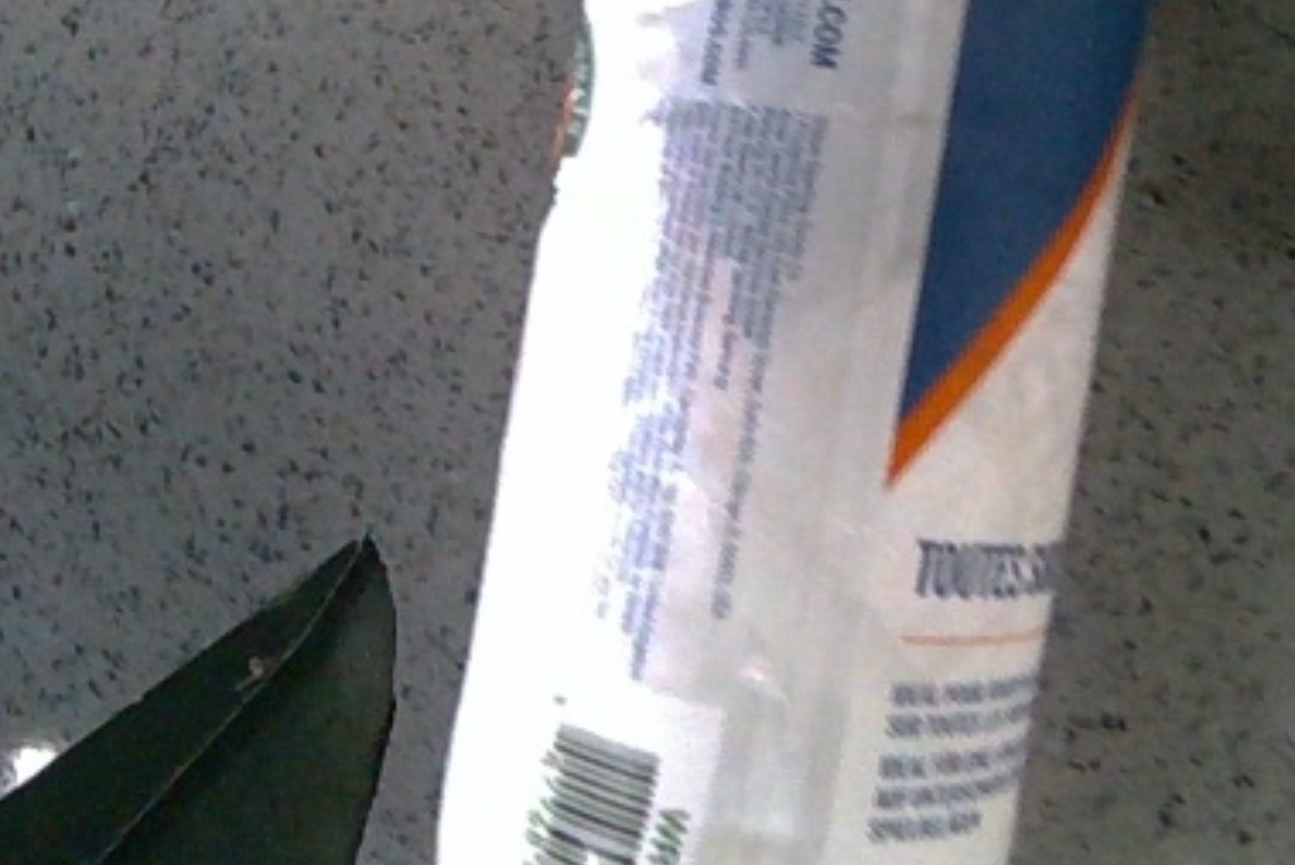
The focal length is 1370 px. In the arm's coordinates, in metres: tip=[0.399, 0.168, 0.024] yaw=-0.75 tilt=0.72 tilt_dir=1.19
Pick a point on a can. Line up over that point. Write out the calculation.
Can: at (814, 319)
Spot straight below the gripper: (1051, 546)
Offset right in the picture: about -0.022 m
Offset up in the picture: about 0.024 m
Picture right, in the arm's axes = (cos(yaw), sin(yaw)) = (cos(-0.75), sin(-0.75)) = (0.732, -0.682)
Picture up, in the arm's axes = (-sin(yaw), cos(yaw)) = (0.682, 0.732)
Move = offset right * picture right + offset up * picture up = -0.022 * (0.732, -0.682) + 0.024 * (0.682, 0.732) = (0.000, 0.033) m
Target = tip + move = (0.399, 0.168) + (0.000, 0.033) = (0.399, 0.201) m
Distance to move = sqrt(0.000^2 + 0.033^2) = 0.033 m
Lined up before the move (within 0.02 m)? 0.033 >= 0.02, so no
